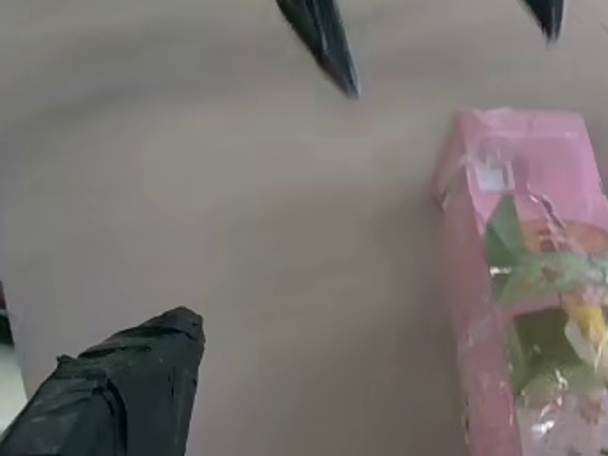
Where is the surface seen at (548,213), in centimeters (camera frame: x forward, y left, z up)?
(25.6, -9.1, 0.5)

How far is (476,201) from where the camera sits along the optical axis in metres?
0.261

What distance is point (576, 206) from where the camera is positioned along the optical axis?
25.9cm

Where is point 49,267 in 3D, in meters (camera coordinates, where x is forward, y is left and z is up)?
(0.306, 0.107, -0.017)

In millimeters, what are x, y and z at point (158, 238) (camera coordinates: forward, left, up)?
(311, 62, -5)

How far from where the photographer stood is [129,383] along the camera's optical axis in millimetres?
77

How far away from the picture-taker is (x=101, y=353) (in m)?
0.085

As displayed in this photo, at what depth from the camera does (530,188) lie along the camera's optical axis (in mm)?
267

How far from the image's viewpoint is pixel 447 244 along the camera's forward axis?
11.27 inches

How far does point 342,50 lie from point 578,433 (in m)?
0.145

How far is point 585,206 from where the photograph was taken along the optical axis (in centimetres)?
25.9

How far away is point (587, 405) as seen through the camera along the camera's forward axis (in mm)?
200

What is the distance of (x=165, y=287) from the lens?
29.3 centimetres
